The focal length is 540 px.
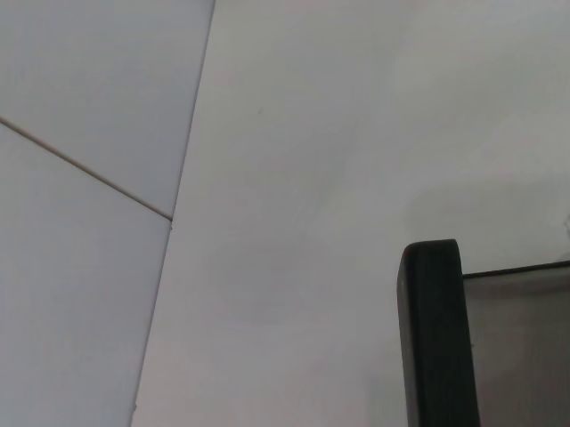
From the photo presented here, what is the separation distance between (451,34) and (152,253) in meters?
0.249

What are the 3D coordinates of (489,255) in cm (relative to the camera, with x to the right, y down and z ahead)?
(10.1, 1.9, 26.4)

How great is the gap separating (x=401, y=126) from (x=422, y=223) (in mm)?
69

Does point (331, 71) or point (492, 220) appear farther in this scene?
point (331, 71)

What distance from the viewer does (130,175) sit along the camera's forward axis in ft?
1.290

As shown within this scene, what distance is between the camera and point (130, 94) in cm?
41.3

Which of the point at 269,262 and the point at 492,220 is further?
the point at 269,262

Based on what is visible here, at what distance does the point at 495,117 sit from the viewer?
294 mm

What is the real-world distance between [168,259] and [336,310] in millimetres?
152

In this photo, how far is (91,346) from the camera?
13.25 inches

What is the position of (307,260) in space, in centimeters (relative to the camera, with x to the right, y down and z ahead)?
(1.7, 2.7, 32.8)

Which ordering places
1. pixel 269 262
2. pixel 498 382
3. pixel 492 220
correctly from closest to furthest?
pixel 498 382 < pixel 492 220 < pixel 269 262

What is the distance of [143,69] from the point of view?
0.431 meters

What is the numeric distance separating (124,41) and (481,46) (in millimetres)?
260

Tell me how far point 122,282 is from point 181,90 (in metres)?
0.182

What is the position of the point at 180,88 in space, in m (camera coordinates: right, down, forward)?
(-0.084, -0.109, 0.463)

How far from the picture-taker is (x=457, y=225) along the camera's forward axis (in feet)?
0.920

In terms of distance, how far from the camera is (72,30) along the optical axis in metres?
0.381

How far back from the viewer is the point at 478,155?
0.952 ft

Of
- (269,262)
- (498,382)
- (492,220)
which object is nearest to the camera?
(498,382)

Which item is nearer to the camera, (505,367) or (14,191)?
(505,367)

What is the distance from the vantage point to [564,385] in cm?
20.9

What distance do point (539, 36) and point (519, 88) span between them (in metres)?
0.034
